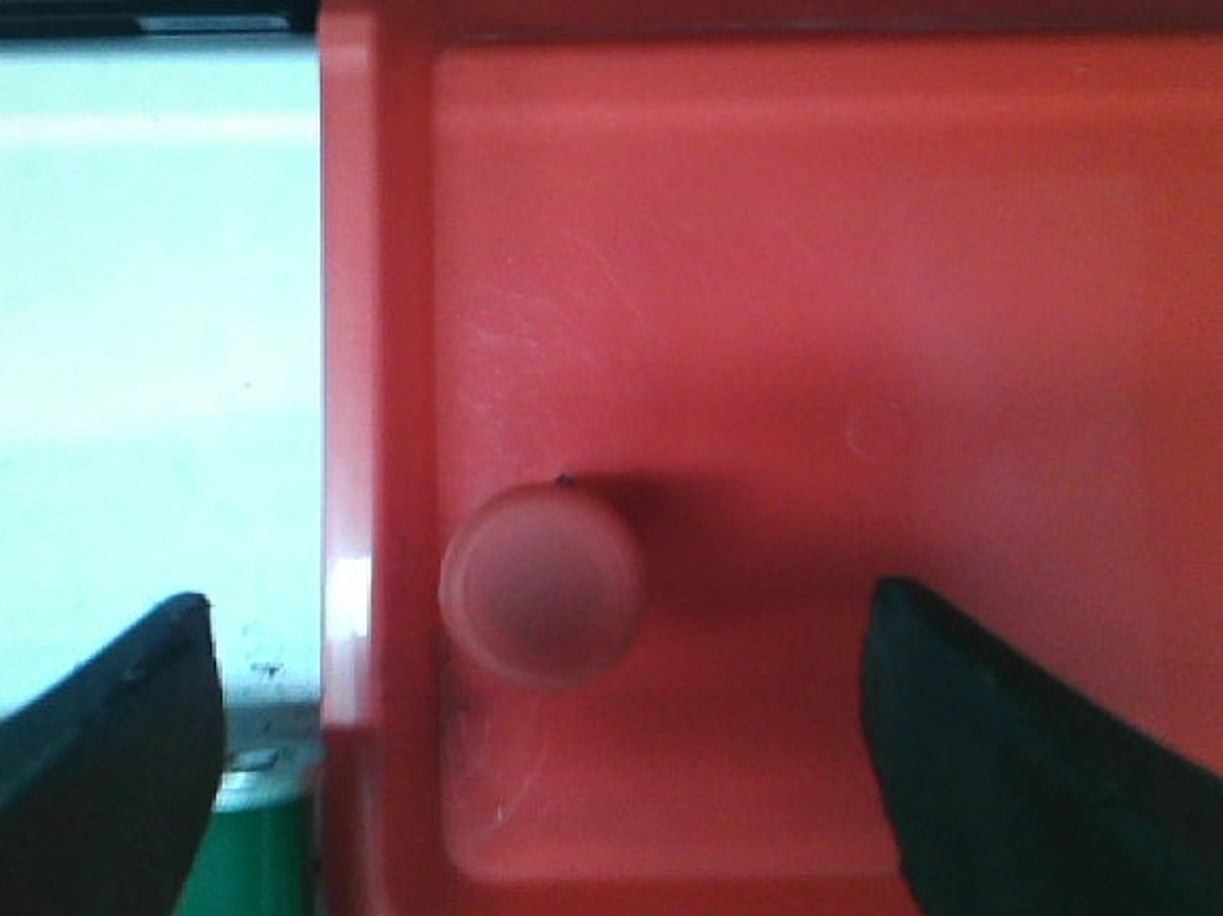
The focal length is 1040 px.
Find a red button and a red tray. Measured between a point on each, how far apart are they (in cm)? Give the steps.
Red button: at (541, 582), depth ≈ 18.7 cm
Red tray: at (821, 217), depth ≈ 27.4 cm
Difference in the image plane ≈ 10.8 cm
Depth difference = 27.4 − 18.7 = 8.7 cm
Straight-line distance = √(difference in the image plane² + depth difference²) = √(10.8² + 8.7²) = 13.9 cm
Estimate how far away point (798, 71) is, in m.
0.28
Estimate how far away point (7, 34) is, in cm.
27.9
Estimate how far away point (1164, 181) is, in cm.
27.5
